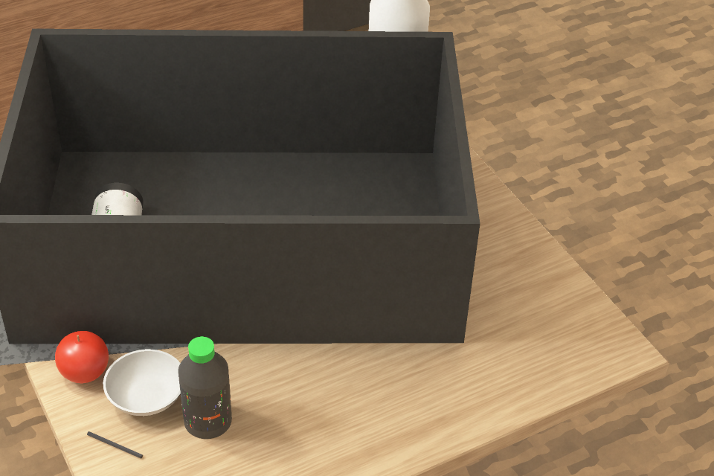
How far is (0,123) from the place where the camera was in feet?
7.274

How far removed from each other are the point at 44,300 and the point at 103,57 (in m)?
0.400

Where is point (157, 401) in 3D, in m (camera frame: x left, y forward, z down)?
(0.252, 1.545, 0.206)

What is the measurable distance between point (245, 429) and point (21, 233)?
36.3cm

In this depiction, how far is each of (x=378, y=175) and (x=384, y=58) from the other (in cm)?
18.7

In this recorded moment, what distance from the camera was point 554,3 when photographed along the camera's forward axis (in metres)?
3.400

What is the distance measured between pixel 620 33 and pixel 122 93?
1.861 metres

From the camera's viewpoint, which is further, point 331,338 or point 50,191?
point 50,191

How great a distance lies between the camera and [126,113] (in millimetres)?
1836

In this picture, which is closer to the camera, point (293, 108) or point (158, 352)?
point (158, 352)

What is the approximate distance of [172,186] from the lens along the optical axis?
1.835 m

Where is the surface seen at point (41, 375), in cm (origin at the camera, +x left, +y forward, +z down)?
(40.5, 157.4, 17.7)

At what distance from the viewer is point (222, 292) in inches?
61.13

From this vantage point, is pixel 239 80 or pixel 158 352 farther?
pixel 239 80

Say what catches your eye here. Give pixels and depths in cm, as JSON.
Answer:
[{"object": "bowl", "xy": [143, 382], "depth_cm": 156.6}]

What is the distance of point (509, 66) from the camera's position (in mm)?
3183

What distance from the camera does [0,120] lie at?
2.214 metres

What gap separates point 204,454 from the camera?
1.494 m
